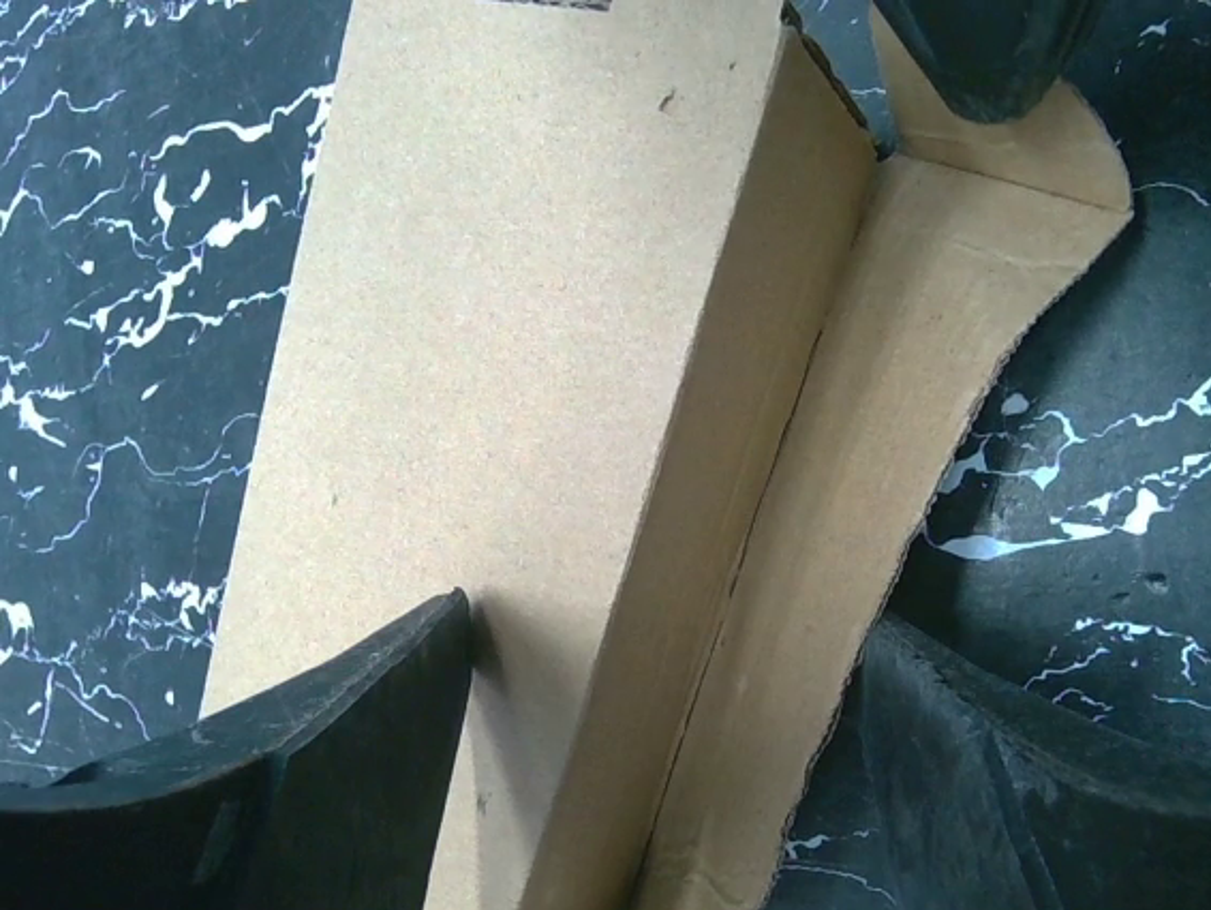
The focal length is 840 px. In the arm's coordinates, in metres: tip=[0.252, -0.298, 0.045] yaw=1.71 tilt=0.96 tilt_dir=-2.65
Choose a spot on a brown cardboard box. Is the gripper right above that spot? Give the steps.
Brown cardboard box: pixel (638, 362)
Where the gripper would land: (658, 626)
Error right in the picture ≈ 0.006 m, ignoring height (the point only appears left of the landing spot because of the viewpoint)
Error up in the picture ≈ 0.043 m
Picture right, in the arm's axes = (cos(yaw), sin(yaw)) = (cos(1.71), sin(1.71)) = (-0.139, 0.990)
Picture up, in the arm's axes = (-sin(yaw), cos(yaw)) = (-0.990, -0.139)
Move = error right · picture right + error up · picture up = 0.006 · (-0.139, 0.990) + 0.043 · (-0.990, -0.139) = (-0.043, 0.000) m
Target = tip + move = (0.252, -0.298) + (-0.043, 0.000) = (0.209, -0.298) m
Distance to move = √((-0.043)² + 0.000²) = 0.043 m
Lined up (within 0.02 m)? 0.043 ≥ 0.02, so no
